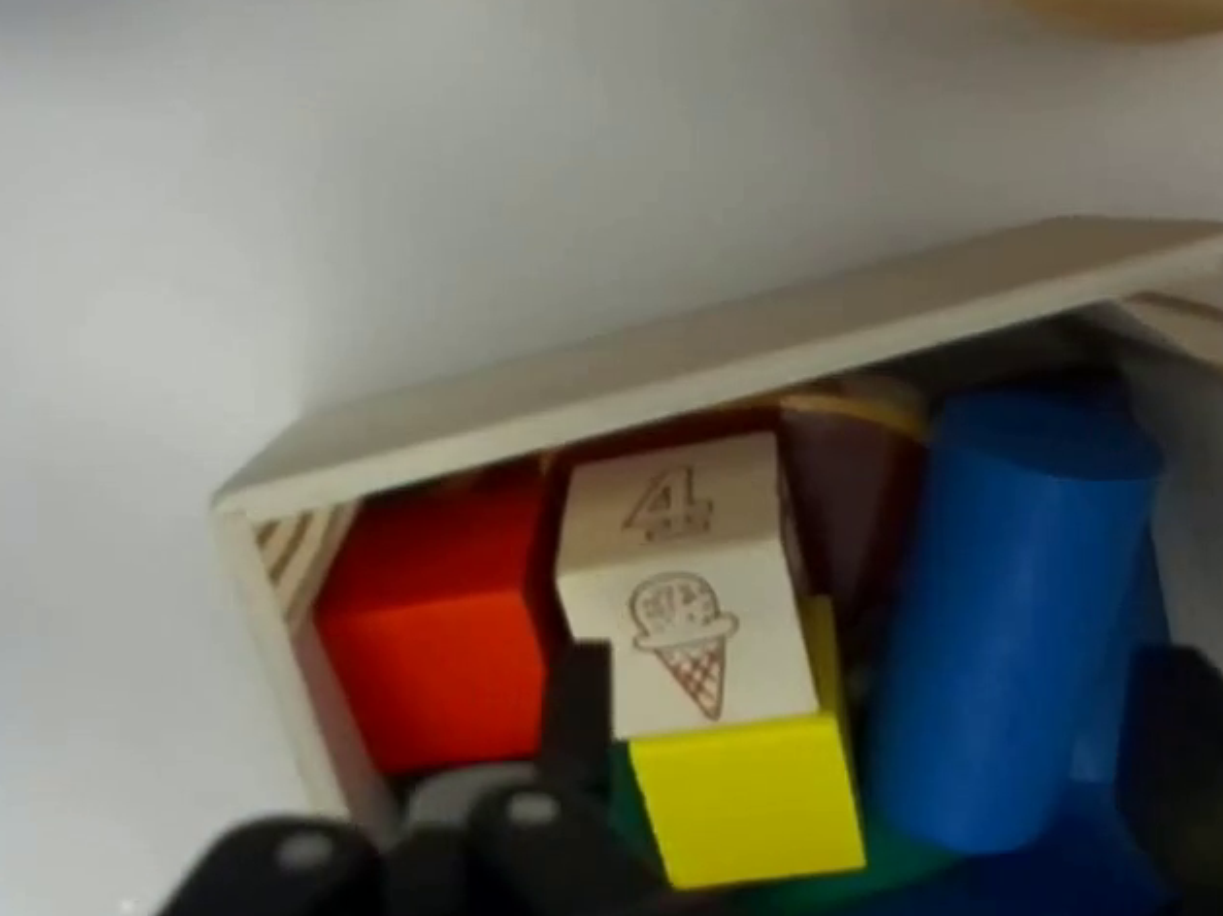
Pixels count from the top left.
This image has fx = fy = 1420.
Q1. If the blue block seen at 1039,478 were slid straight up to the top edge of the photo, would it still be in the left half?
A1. no

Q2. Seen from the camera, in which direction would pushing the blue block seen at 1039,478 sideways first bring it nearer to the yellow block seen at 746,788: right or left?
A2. left

